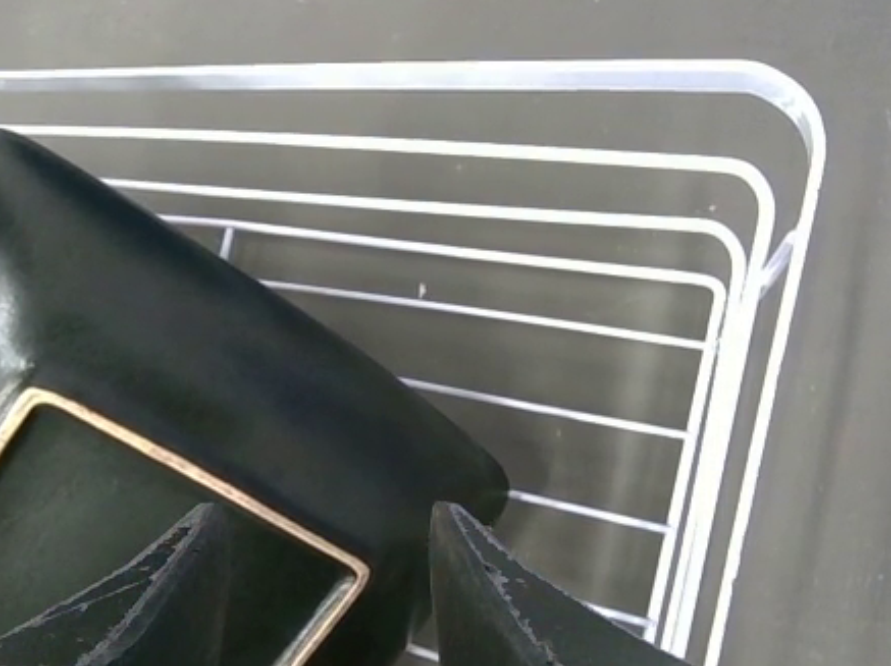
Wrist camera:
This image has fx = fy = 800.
Along the camera's viewing axis, the dish rack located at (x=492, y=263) is 305 mm out.
The off-center distance of the dish rack from the gripper centerline is 59 mm right.
